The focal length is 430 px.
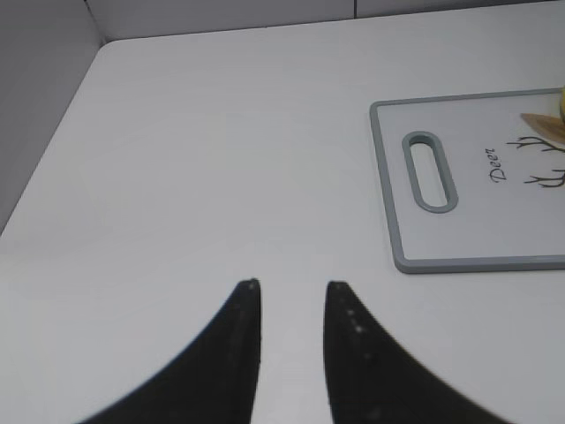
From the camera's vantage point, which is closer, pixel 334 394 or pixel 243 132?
pixel 334 394

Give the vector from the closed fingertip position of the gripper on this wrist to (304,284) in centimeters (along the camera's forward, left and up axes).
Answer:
(25.9, -1.5, -4.3)

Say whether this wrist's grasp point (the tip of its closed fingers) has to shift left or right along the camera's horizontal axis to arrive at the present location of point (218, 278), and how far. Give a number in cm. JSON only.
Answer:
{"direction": "left", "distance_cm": 6.2}

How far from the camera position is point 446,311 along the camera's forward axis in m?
0.352

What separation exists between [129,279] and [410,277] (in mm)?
254

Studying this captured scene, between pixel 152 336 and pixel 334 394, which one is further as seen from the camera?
pixel 152 336

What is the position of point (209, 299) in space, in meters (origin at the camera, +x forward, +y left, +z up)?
(0.380, 0.066, -0.088)

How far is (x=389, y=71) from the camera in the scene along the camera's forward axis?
562 millimetres

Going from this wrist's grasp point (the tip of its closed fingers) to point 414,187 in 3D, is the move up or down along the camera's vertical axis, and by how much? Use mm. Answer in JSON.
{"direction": "up", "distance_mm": 43}

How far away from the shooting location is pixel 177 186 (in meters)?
0.471

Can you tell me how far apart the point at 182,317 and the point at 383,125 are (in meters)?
0.295

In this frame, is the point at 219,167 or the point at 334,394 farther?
the point at 219,167

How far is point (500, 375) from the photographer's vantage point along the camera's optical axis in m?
0.317

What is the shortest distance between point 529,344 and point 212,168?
0.339 m

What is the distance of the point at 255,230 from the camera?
16.64 inches

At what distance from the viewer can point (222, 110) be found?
54.8 cm

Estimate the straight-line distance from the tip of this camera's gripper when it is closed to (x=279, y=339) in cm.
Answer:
24.4

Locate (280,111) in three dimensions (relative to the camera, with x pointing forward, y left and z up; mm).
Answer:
(535, 6, 108)

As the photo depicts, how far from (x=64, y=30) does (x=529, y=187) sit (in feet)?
1.951

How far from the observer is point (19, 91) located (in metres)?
0.495

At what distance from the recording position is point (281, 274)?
38.9 cm

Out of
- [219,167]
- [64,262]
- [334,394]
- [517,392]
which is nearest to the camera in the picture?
[334,394]

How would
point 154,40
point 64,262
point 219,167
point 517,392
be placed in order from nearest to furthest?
point 517,392 → point 64,262 → point 219,167 → point 154,40

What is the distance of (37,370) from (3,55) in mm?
332

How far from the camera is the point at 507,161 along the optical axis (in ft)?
1.432

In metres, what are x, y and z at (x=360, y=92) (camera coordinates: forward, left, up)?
(0.542, -0.094, 0.133)

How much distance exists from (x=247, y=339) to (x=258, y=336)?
1.7cm
